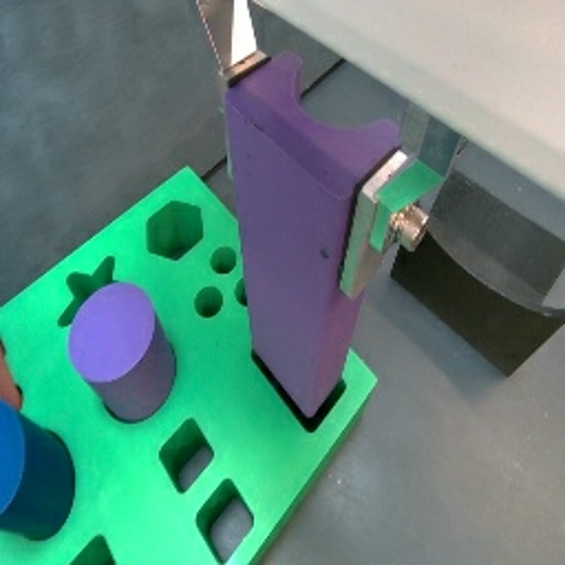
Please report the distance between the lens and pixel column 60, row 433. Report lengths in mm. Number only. 225
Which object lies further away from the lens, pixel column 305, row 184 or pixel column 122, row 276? pixel column 122, row 276
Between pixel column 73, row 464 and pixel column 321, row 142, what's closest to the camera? pixel column 321, row 142
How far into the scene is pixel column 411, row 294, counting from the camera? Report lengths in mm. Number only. 328
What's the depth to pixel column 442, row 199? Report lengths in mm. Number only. 356
